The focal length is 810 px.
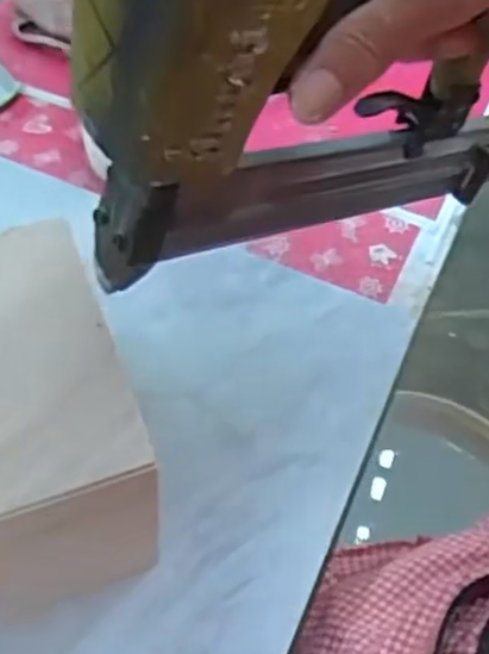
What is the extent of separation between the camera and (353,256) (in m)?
0.482

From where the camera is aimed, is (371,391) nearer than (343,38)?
No

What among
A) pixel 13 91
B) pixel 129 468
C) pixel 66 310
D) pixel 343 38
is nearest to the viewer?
pixel 343 38

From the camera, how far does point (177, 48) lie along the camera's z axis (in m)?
0.200

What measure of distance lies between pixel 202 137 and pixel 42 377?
0.385 feet

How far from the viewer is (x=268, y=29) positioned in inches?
8.34

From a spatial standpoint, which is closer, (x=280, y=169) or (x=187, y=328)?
(x=280, y=169)

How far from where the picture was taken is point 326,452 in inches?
15.43

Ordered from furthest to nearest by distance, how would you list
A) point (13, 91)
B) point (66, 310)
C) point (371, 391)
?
1. point (13, 91)
2. point (371, 391)
3. point (66, 310)

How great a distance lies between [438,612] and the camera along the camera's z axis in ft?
1.167

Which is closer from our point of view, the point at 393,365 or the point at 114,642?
the point at 114,642

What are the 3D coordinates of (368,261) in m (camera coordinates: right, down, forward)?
(0.073, -0.040, 0.481)

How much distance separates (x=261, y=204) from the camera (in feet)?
1.017

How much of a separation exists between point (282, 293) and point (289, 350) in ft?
0.120

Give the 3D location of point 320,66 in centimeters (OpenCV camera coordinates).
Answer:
(2.4, -8.2, 24.9)

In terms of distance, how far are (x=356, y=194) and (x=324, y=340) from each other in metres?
0.112

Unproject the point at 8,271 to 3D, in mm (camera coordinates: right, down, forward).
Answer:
(-96, -23, 326)

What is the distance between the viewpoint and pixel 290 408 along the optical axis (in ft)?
1.340

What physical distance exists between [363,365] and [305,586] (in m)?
0.121

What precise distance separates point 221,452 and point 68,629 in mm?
102

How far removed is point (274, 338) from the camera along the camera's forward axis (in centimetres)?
43.2

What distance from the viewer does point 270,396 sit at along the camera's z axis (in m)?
0.411

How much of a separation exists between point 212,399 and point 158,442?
0.036m
